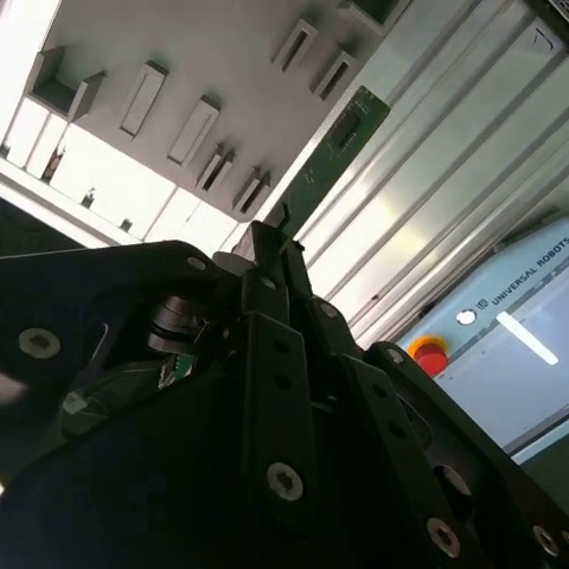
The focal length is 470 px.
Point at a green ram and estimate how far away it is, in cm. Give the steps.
Position in the image: (337, 148)
Endpoints: (279, 227), (376, 97)
Size in pixels = √((376 − 279)² + (227 − 97)²) = 162 px
True size ≈ 5.3 cm
Depth = focal length × true size / size in pixels = 470 × 5.3 / 162 = 15.4 cm
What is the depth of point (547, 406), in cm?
48.7
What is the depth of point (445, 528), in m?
0.068
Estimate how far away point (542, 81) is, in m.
0.354
